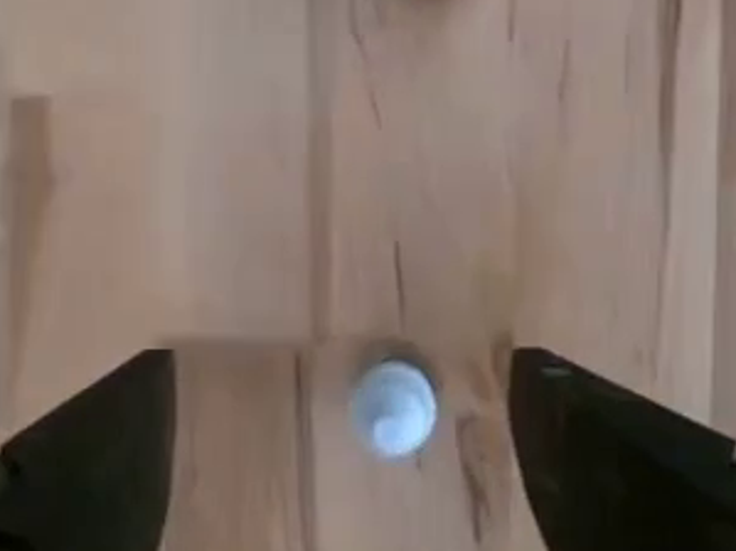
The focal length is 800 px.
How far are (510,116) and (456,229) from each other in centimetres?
2.9

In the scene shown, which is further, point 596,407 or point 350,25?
point 350,25

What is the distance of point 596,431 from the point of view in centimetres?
8.6

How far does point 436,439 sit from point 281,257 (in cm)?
5.7

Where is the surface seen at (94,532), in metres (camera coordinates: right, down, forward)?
(-0.025, 0.023, 0.070)

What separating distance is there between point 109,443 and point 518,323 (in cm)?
13.2

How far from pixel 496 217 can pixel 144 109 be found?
9.1 cm

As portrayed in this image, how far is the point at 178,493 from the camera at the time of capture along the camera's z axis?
20.2 centimetres

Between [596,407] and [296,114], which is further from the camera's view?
[296,114]

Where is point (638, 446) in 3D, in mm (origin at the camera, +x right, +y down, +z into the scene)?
(25, 16, 79)

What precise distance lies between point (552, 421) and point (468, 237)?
0.10 m

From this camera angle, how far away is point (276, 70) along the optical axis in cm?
19.4

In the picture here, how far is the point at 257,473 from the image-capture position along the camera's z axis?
0.656 ft

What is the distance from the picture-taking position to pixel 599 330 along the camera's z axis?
192 mm

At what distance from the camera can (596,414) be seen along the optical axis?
3.41 inches

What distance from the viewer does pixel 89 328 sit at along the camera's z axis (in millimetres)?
201

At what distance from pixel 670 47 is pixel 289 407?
0.12 m

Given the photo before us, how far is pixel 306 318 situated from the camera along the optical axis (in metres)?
0.20

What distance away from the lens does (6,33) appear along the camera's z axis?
7.83 inches

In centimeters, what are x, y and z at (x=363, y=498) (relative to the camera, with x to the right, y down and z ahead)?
(-0.2, 5.4, 19.8)
